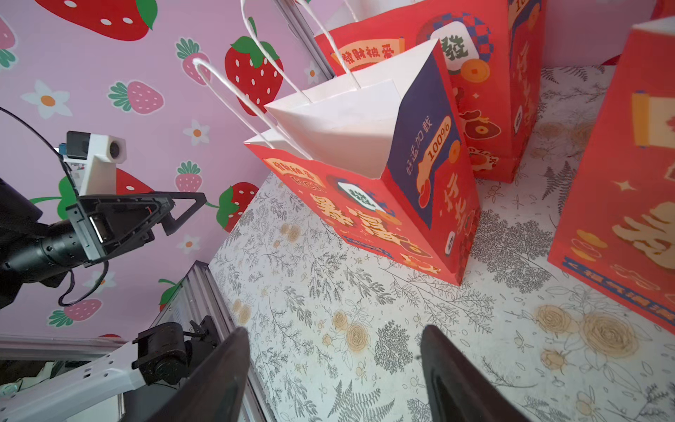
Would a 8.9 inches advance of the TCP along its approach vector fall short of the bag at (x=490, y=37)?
no
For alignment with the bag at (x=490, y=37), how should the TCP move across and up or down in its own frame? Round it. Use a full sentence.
The in-plane displacement between the gripper axis and the bag at (x=490, y=37) amounts to 5 inches right and 5 inches up.
